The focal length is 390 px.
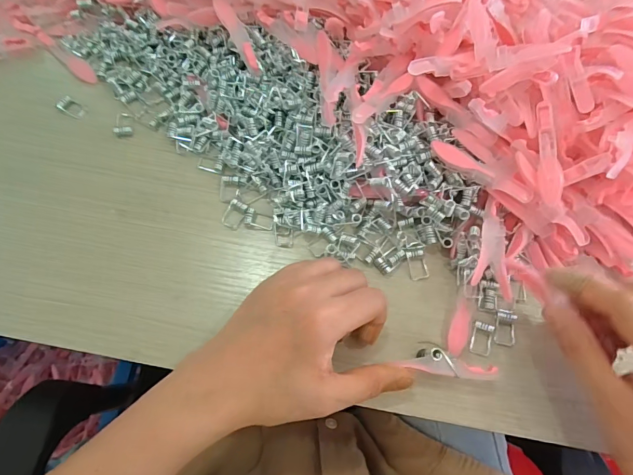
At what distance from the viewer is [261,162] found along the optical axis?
30.9 centimetres

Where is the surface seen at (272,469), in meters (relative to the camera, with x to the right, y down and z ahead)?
(-0.036, 0.192, 0.324)

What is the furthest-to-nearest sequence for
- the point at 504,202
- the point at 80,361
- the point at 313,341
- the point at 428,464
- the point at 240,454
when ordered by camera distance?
the point at 80,361 > the point at 240,454 > the point at 428,464 > the point at 504,202 > the point at 313,341

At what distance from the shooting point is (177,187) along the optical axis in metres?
0.315

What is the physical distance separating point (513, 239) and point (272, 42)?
0.840ft

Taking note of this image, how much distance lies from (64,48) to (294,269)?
1.019 ft

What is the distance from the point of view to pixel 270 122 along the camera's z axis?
32.5 cm

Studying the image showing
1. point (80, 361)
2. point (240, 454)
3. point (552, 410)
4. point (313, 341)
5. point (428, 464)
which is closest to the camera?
point (313, 341)

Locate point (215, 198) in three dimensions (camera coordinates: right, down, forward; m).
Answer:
(-0.079, -0.031, 0.309)

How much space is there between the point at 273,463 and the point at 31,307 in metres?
0.223

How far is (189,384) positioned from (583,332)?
225 mm

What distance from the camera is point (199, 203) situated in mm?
307

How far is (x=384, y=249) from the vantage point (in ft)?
0.970

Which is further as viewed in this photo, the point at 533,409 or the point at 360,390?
the point at 533,409

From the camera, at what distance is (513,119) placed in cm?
28.2

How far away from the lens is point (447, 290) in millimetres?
283

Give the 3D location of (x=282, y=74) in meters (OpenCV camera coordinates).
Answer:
(-0.029, -0.138, 0.332)

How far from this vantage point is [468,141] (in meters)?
0.294

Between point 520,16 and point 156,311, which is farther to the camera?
point 520,16

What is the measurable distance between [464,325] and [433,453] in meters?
0.122

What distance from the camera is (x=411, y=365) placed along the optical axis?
0.241 m

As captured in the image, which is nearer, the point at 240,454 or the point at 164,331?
the point at 164,331

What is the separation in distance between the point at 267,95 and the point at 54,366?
68.4 cm
